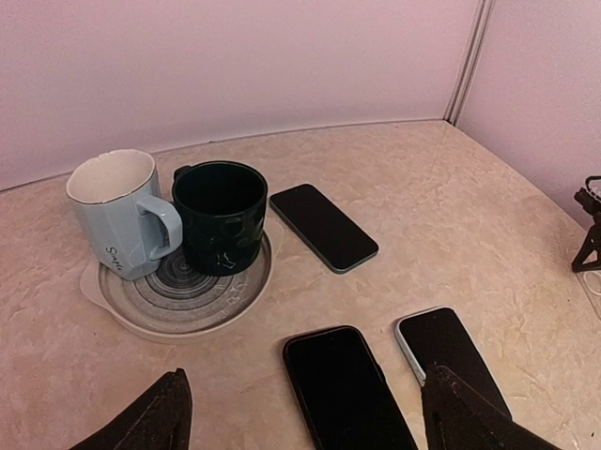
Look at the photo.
If the items were listed from top to bottom as they appear in the image, would the dark green mug come before the black phone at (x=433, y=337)? Yes
Measured horizontally, which side edge of the photo is a longer distance from the black phone: right or left? Left
From the camera's view, if the gripper moved a little rightward, would the space between it and the dark green mug get smaller or larger? Larger
Slicing the image top to bottom at a point between the black phone and the dark green mug, would the black phone be in the right or left half? Right
